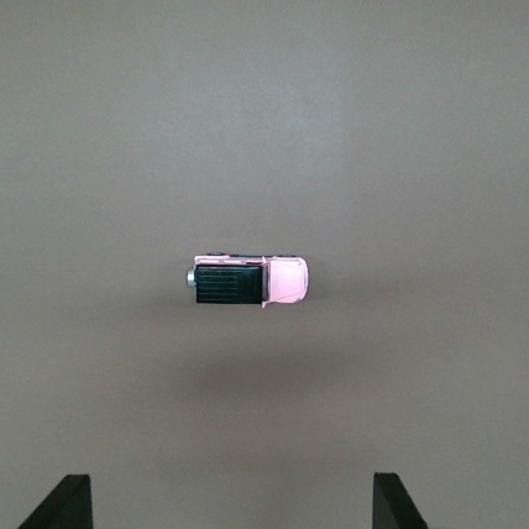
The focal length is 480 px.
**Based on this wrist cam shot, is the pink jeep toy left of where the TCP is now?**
yes

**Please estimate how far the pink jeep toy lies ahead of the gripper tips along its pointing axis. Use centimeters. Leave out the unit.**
34.0

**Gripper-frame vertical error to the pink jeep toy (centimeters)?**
up: 5.7

